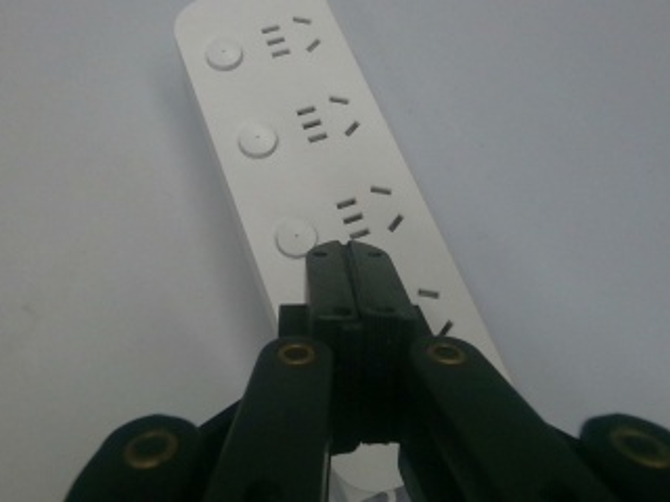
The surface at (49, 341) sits 6.6 inches from the camera.
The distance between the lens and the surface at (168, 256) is 7.3 inches.
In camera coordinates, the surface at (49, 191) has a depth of 7.3 inches.
